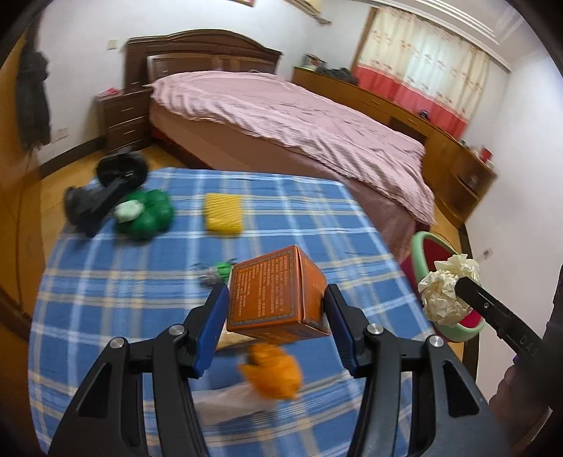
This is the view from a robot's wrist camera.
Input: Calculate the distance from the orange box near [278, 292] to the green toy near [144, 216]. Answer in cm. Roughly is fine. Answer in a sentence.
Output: Between the orange box near [278, 292] and the green toy near [144, 216], the distance is 23 centimeters.
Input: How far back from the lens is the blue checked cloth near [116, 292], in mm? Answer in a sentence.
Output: The blue checked cloth near [116, 292] is at a depth of 193 millimeters.
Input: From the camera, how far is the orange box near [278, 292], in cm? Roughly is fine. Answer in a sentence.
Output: The orange box near [278, 292] sits 10 centimeters from the camera.
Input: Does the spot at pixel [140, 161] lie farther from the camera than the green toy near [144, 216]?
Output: Yes
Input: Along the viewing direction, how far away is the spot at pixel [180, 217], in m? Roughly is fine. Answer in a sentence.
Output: The spot at pixel [180, 217] appears at a camera distance of 0.30 meters.
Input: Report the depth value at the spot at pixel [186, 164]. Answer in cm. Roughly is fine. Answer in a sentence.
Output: Relative to the camera, the spot at pixel [186, 164] sits at a depth of 132 centimeters.
